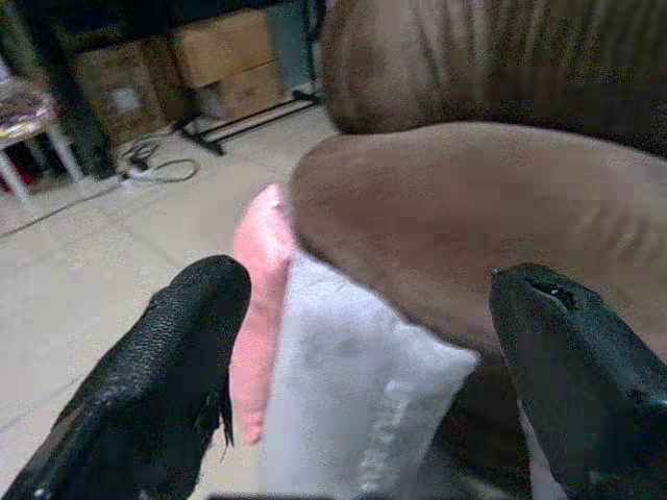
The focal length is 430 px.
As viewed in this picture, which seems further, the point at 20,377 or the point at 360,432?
the point at 20,377

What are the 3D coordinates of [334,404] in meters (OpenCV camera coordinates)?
(-0.004, 0.168, 0.460)

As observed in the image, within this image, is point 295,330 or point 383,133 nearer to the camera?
point 295,330

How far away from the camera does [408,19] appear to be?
2.518 ft

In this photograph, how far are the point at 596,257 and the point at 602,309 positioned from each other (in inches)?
17.79

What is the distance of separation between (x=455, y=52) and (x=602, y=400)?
2.795 ft

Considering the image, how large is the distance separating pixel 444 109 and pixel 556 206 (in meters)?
0.400

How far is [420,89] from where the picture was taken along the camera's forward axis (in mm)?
821

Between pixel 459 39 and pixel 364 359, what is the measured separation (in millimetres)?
644

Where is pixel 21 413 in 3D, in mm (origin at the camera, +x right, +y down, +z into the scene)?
(-631, 327, 847)

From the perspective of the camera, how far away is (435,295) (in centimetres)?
47.9

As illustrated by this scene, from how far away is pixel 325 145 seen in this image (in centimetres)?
82.0

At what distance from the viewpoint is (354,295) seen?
491mm

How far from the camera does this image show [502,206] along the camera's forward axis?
538 millimetres

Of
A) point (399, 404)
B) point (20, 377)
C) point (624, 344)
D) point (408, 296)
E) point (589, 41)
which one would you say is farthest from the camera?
point (20, 377)

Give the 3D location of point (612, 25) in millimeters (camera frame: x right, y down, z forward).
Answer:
(433, -353, 671)

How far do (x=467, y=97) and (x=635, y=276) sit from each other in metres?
0.519

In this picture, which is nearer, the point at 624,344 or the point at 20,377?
the point at 624,344

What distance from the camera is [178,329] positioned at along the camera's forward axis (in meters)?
0.068

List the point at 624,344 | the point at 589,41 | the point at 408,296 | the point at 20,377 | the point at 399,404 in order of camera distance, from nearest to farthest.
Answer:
the point at 624,344, the point at 399,404, the point at 408,296, the point at 589,41, the point at 20,377

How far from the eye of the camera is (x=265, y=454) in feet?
1.936

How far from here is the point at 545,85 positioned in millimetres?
756

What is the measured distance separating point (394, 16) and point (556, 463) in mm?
826
